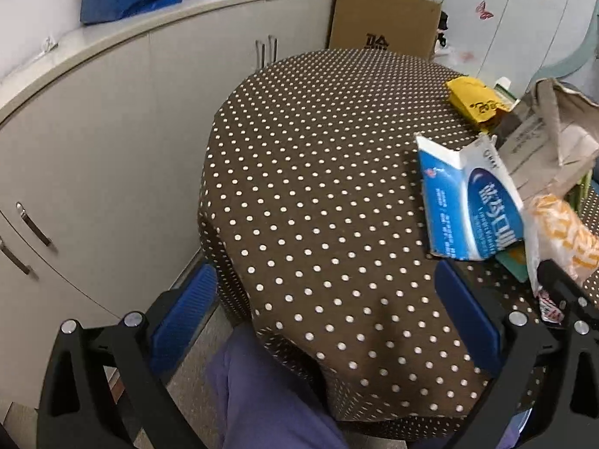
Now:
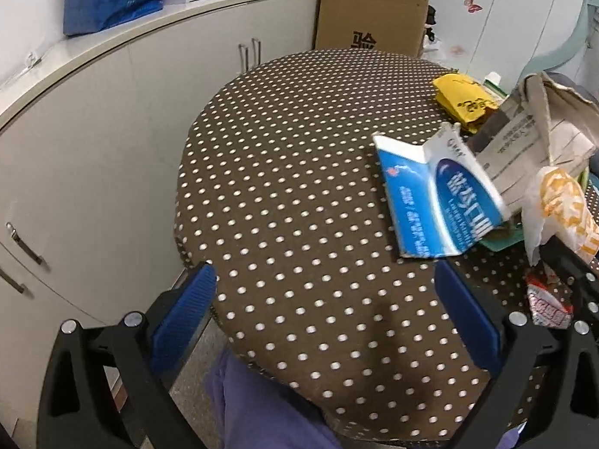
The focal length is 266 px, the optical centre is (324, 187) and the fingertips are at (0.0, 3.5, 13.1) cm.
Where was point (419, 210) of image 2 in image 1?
[450, 213]
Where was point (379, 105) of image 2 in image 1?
[396, 103]
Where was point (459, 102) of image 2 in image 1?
[471, 103]
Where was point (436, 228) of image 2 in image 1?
[464, 232]
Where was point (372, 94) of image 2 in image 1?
[390, 92]
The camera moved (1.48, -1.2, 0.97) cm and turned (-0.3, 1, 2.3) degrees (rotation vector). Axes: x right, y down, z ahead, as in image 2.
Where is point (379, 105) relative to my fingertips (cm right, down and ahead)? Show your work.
In image 1: (396, 103)
Lens distortion: small
Without the rotation = (396, 103) rotated by (0.3, -1, -2.3) degrees = (388, 99)
Shift in x = 388 - 379 = 9 px, too small to triangulate
Depth: about 29.8 cm
Right of the camera: about 6.4 cm
Down from the camera: about -9.6 cm
Offset = (right, down, depth) - fingertips = (6.4, -9.6, 29.8) - (0.0, 3.5, 13.1) = (6.4, -13.1, 16.7) cm
Would the fingertips close on that exact spot? no
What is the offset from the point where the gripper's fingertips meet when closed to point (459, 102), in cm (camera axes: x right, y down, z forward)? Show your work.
In image 1: (471, 103)
Lens distortion: too large to triangulate
Depth: about 27.9 cm
Right of the camera: about 16.2 cm
Down from the camera: about -10.3 cm
Offset = (right, down, depth) - fingertips = (16.2, -10.3, 27.9) - (0.0, 3.5, 13.1) = (16.2, -13.8, 14.8) cm
Would the fingertips close on that exact spot? no
